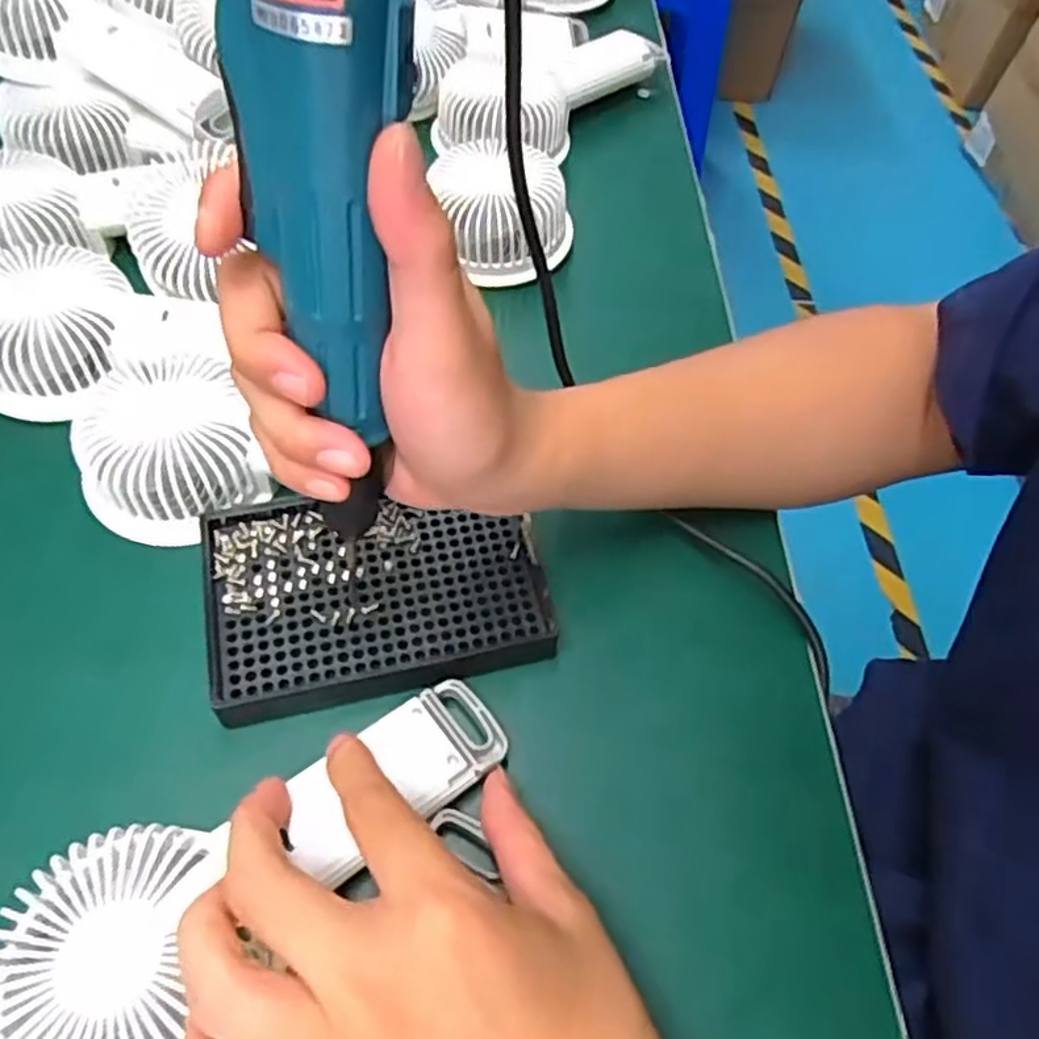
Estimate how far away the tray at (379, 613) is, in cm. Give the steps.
Edge pixels: (206, 631), (539, 559)
Actual size ≈ 14.5 cm
Size in pixels = √((539 - 206)² + (631 - 559)²) = 341 px
Focal length ≈ 790 px
Depth = focal length × actual size / size in pixels = 790 × 14.5 / 341 = 33.6 cm
